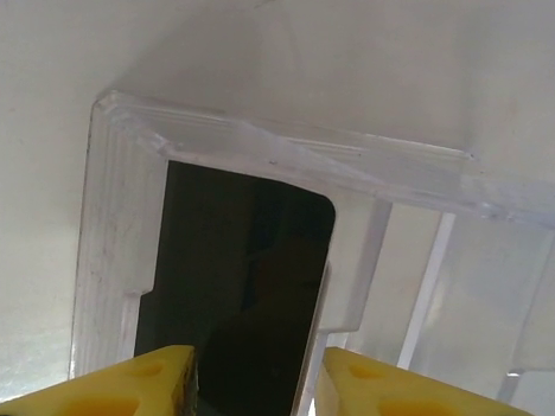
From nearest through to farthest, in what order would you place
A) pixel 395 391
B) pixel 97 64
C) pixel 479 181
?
pixel 395 391
pixel 97 64
pixel 479 181

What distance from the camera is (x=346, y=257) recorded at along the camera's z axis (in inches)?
5.14

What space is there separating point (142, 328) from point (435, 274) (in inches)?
3.24

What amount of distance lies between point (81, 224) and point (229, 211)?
49mm

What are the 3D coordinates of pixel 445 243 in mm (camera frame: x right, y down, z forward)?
(46, 10, 131)

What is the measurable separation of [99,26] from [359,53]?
0.06 meters

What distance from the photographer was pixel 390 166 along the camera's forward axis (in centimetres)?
12.4

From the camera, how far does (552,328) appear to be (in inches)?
5.74

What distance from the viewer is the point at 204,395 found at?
0.09 meters

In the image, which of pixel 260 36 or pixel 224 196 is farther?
pixel 260 36

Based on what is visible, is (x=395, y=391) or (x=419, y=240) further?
(x=419, y=240)

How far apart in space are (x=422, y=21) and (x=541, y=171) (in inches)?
2.09

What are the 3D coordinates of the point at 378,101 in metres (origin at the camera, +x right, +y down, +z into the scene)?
(0.025, -0.026, 0.116)

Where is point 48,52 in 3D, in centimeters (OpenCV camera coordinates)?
(-5.1, -3.5, 10.0)

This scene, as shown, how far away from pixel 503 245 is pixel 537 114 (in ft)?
0.12

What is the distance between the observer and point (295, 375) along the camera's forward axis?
0.293 feet

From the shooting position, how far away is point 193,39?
0.343 feet

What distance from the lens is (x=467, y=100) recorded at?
0.393 ft

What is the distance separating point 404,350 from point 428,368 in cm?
1.1

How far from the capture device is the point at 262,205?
0.269 ft

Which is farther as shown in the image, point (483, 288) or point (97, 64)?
point (483, 288)

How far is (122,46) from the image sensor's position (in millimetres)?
102

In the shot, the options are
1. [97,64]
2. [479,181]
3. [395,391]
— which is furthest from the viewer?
[479,181]
